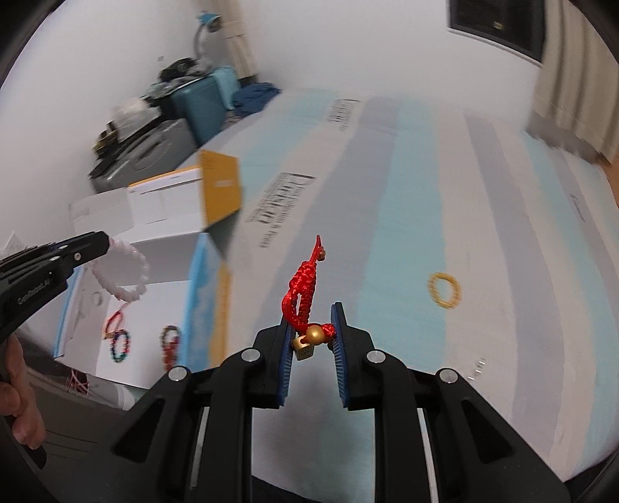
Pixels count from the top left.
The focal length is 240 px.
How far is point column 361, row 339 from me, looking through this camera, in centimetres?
8.8 centimetres
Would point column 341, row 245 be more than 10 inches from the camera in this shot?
yes
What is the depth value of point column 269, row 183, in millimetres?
602 millimetres
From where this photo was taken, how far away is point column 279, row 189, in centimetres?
58.0 centimetres
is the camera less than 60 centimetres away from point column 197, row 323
yes
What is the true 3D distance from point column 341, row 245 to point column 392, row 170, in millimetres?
305 millimetres
